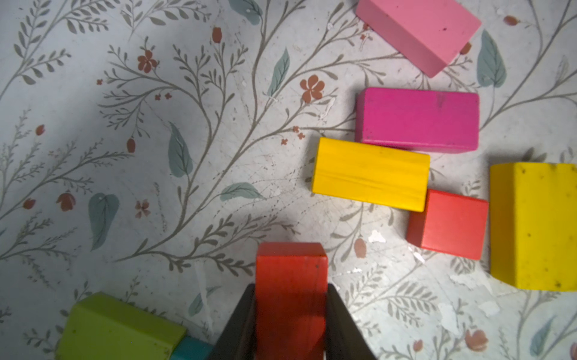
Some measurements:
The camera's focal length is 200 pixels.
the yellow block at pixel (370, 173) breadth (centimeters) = 2.8
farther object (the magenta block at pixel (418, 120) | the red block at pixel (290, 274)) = magenta block
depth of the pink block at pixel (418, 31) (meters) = 0.107
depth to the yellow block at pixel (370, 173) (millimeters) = 106
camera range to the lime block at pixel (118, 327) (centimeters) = 10.7
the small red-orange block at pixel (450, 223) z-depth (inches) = 4.0
